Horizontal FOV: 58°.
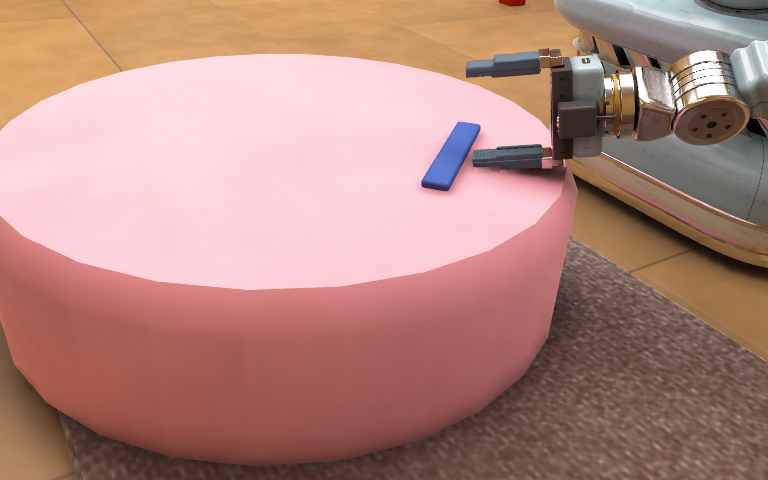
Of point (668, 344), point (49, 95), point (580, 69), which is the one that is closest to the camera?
point (580, 69)

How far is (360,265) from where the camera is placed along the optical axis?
22.85 inches

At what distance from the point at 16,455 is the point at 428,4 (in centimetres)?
203.3

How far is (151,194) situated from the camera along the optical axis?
26.40 inches

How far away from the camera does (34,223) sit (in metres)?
0.61

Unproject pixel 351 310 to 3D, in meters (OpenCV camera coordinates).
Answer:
(-0.026, 0.056, 0.555)

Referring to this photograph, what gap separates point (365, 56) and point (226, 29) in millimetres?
442

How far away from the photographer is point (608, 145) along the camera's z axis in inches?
43.16

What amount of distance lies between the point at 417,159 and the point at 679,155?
0.44m

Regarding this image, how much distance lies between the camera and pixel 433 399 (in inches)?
25.12

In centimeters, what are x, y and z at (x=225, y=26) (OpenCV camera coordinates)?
(-45.0, -60.6, 197.6)

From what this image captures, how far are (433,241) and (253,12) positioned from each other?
172.6cm

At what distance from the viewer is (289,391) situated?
0.58 meters

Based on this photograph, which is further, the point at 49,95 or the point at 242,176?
the point at 49,95

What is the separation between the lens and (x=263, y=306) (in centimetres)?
54.4

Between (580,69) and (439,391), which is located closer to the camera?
(439,391)

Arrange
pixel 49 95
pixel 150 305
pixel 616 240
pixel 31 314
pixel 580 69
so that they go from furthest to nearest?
pixel 49 95 → pixel 616 240 → pixel 580 69 → pixel 31 314 → pixel 150 305

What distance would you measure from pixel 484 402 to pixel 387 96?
0.45 metres

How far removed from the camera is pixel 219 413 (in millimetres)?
591

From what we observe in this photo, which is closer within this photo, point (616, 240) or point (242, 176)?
point (242, 176)

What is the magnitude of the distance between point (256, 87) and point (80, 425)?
1.633 ft

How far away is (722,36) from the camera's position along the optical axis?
0.87 m

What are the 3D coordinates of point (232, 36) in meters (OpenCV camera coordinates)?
(-0.412, -0.553, 1.890)
